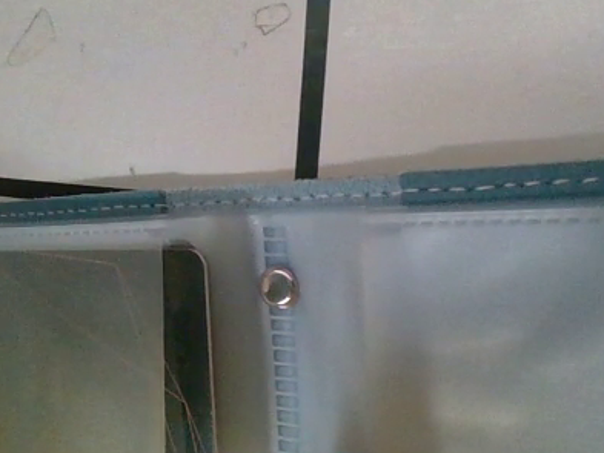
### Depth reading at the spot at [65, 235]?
0.110 meters.

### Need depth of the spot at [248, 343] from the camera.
0.095 meters.

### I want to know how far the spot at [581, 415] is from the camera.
0.073 meters.

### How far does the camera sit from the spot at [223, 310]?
0.097 meters.

